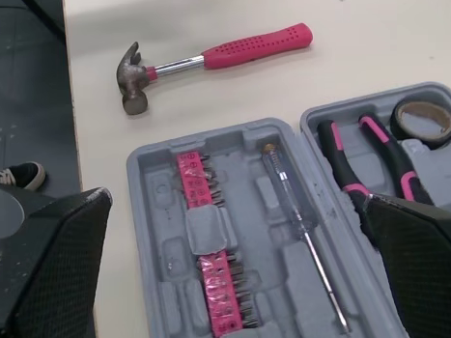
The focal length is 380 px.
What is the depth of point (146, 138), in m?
0.31
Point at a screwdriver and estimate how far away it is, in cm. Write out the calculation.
Pixel: (272, 161)
Edges: (265, 145), (348, 333)
Span in pixels = √((348 - 265)² + (333 - 145)²) = 206 px
Actual span ≈ 13.1 cm
Distance from the camera = focal length · actual span / span in pixels = 380 · 13.1 / 206 = 24.2 cm
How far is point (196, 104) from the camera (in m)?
0.32
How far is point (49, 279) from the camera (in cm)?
6.6
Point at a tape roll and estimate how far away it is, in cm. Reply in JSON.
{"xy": [427, 120], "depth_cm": 28.0}
